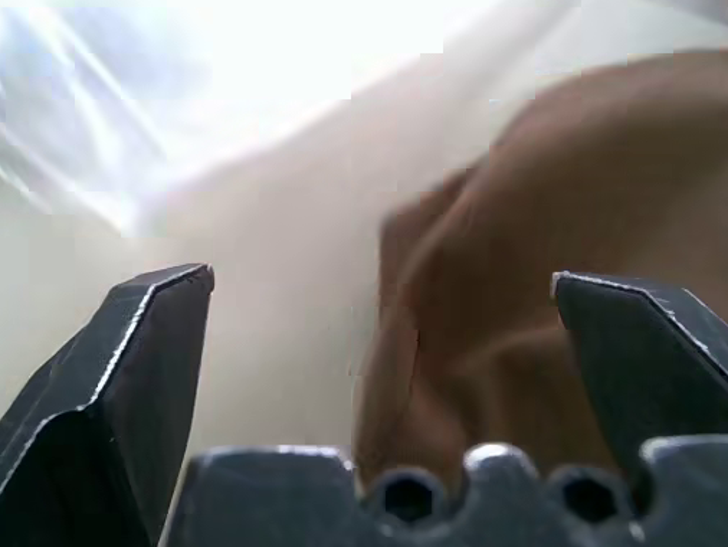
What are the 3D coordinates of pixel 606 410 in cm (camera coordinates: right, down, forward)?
(3.7, 2.1, 8.8)

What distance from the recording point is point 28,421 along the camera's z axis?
2.22 inches

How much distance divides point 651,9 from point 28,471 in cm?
28.2

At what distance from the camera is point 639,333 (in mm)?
78

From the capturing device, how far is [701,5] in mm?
239

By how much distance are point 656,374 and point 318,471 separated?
0.151 ft

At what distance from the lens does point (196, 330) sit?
9.4 centimetres

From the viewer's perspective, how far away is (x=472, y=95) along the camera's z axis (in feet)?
0.770

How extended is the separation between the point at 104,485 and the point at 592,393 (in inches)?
2.86

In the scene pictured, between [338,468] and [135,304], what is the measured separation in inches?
1.36

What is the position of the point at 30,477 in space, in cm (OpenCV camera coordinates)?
(-3.2, 2.0, 5.4)

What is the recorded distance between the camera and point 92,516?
0.201 ft

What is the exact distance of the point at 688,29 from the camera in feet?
0.777

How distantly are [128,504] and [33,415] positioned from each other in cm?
1.5

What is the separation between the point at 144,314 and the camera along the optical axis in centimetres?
7.1

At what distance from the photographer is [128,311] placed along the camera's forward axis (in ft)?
0.232

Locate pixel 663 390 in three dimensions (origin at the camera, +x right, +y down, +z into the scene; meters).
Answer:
(0.038, 0.015, 0.073)

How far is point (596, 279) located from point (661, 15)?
0.209 m
